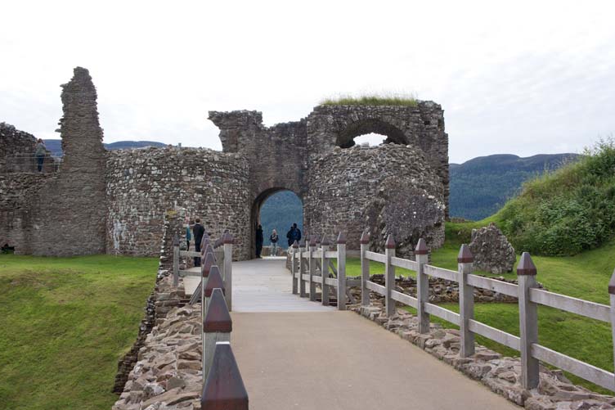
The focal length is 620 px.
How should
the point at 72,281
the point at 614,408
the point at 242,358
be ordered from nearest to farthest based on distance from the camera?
the point at 614,408, the point at 242,358, the point at 72,281

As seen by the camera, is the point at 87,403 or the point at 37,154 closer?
the point at 87,403

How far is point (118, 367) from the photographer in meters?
12.5

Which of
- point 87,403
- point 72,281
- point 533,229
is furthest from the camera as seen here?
point 533,229

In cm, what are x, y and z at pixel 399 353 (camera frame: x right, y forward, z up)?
(106, 719, -170)

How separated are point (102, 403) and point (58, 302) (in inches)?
212

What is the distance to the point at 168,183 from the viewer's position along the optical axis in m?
23.5

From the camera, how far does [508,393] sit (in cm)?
537

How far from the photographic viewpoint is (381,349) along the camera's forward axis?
290 inches

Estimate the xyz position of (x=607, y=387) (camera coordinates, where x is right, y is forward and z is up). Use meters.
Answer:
(2.16, 4.50, -1.31)

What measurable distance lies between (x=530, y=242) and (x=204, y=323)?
19.8m

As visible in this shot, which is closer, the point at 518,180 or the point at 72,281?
the point at 72,281

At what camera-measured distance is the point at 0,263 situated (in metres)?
21.8

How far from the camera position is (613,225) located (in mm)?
21204

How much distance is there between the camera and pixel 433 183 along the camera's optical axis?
75.4 ft

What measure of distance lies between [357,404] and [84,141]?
23.0 meters

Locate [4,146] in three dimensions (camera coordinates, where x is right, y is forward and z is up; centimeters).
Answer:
(-1315, 2711, 252)

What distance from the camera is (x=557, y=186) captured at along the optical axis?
2448cm

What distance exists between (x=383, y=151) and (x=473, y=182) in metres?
36.9

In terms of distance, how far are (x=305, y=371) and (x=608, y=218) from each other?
59.1 feet

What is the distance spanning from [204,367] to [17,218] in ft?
79.5

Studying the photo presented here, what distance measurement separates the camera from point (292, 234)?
2594 centimetres

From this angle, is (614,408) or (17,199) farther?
(17,199)
